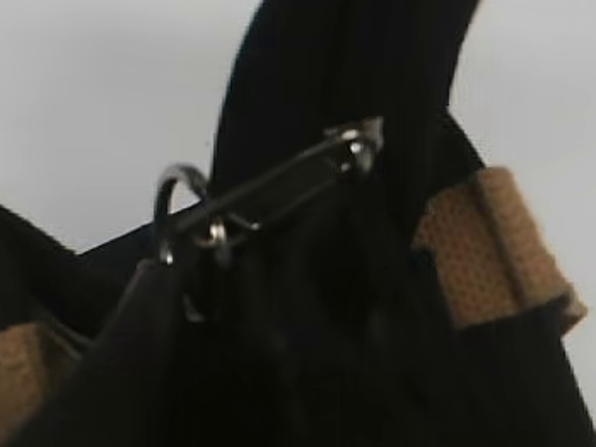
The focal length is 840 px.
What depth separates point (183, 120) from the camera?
339 mm

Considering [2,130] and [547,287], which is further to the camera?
[2,130]

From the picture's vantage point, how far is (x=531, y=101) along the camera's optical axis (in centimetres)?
38.6

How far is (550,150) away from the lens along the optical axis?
37.8cm

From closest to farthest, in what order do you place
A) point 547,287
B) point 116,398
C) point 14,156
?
1. point 116,398
2. point 547,287
3. point 14,156

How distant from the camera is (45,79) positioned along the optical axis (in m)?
0.330

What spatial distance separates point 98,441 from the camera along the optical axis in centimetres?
7.6

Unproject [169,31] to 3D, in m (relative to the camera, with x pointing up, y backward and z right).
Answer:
(0.083, -0.353, -0.055)

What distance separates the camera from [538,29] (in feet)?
1.320

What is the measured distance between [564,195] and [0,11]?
0.251 m

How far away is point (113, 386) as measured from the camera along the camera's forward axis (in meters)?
0.085

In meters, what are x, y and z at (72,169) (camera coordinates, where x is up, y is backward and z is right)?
(0.021, -0.319, -0.087)

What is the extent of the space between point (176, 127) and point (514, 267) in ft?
0.729

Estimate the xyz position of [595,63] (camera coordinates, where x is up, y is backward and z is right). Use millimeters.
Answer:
(75, -403, 138)

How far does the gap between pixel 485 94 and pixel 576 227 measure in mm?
69

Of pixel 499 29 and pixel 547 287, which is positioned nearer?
pixel 547 287

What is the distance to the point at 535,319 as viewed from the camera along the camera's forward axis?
13.6 cm

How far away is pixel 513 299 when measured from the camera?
0.137m

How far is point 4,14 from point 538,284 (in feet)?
0.897

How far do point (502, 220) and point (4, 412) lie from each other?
81mm

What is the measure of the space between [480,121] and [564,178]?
4.2 centimetres

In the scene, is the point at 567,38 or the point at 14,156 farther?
the point at 567,38

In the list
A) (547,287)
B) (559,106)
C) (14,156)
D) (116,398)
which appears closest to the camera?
(116,398)
